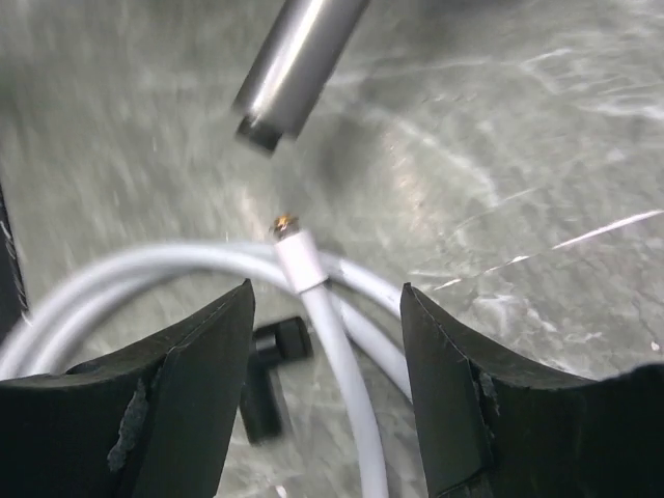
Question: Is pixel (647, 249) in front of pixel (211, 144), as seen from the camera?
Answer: Yes.

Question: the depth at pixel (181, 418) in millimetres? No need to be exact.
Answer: 83 mm.

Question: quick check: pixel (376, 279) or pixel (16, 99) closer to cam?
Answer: Pixel (376, 279).

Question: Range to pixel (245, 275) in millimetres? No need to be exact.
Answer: 253 mm.

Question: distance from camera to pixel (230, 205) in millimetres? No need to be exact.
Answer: 263 mm.

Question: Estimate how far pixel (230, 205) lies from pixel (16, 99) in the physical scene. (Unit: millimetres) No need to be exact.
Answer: 187 mm.

